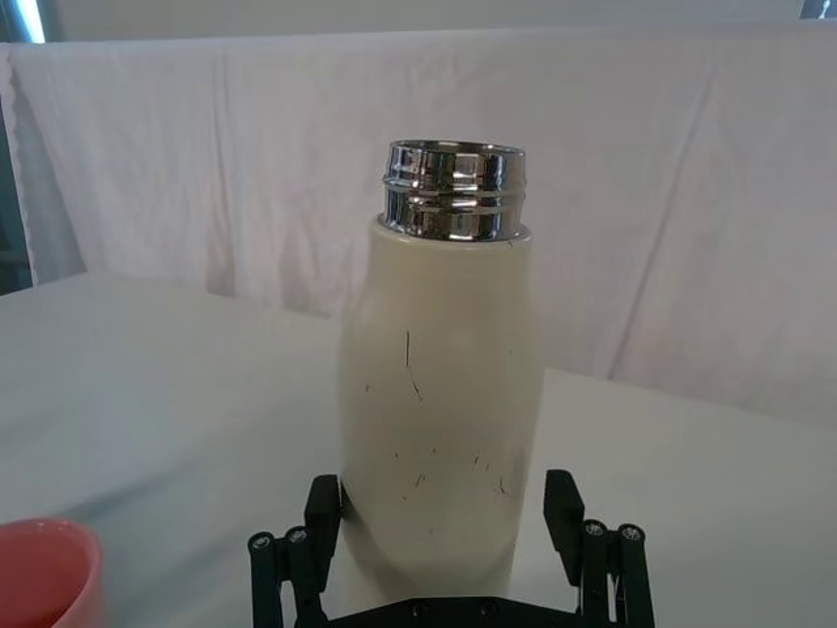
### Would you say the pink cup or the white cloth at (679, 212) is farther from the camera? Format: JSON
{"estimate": "white cloth"}

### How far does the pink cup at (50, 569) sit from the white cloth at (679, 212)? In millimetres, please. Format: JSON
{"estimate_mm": 498}

